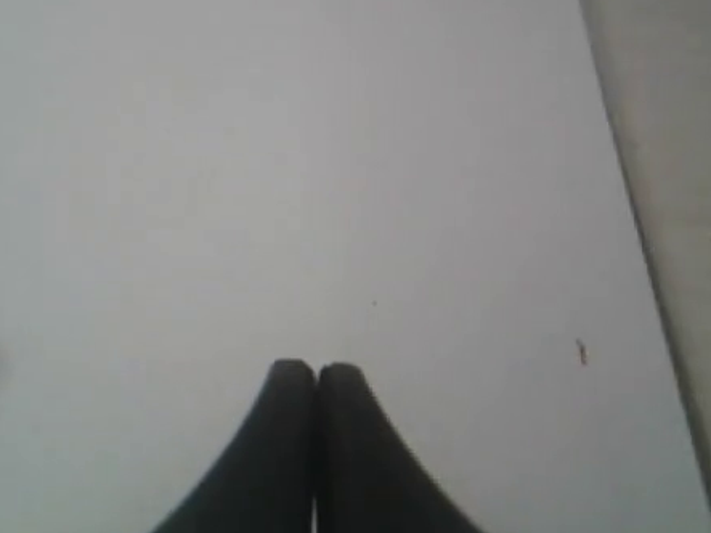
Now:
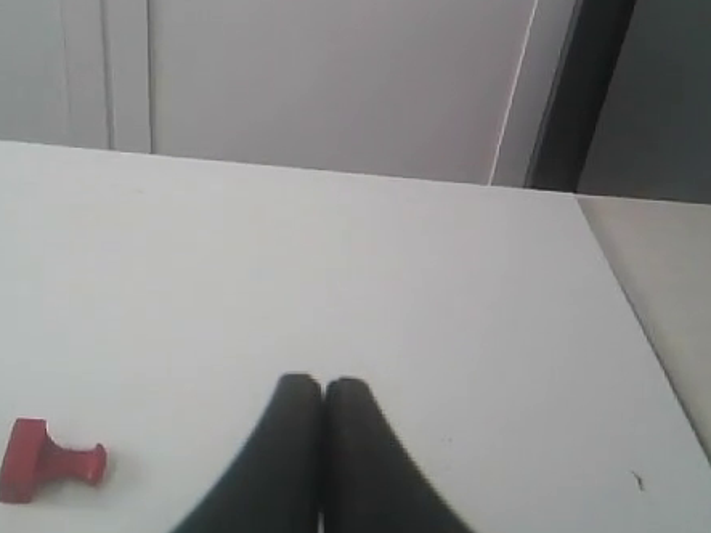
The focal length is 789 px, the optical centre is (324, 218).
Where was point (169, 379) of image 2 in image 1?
[31, 232]
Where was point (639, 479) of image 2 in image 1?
[582, 347]
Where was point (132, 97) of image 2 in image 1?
out of view
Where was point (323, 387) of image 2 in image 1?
on the gripper
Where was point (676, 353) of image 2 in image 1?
[640, 178]
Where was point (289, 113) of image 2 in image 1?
out of view
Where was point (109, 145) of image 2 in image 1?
out of view
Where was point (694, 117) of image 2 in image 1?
out of view
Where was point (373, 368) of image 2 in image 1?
[286, 209]
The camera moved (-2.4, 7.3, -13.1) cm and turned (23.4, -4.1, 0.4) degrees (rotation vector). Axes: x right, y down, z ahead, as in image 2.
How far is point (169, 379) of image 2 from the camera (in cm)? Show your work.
In image 1: (31, 232)
Lens distortion: small
Without the rotation = (31, 232) rotated by (-23.4, 4.1, -0.4) degrees = (71, 574)
Parallax in y = 574 - 379 = 195 px
Pixels from centre = 574 - 218 = 356 px
Depth = (focal length · move down - pixels from centre · move ahead) / parallax = (789 · 7.3 - 356 · (-13.1)) / 195 = (5759.7 - (-4663.6)) / 195 = 10423.3 / 195 = 53.5 cm
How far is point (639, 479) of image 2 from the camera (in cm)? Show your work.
In image 1: (582, 347)
Lens distortion: small
Without the rotation = (582, 347) rotated by (-23.4, 4.1, -0.4) degrees = (701, 732)
Parallax in y = 732 - 479 = 253 px
Pixels from centre = 732 - 218 = 514 px
Depth = (focal length · move down - pixels from centre · move ahead) / parallax = (789 · 7.3 - 514 · (-13.1)) / 253 = (5759.7 - (-6733.4)) / 253 = 12493.1 / 253 = 49.4 cm
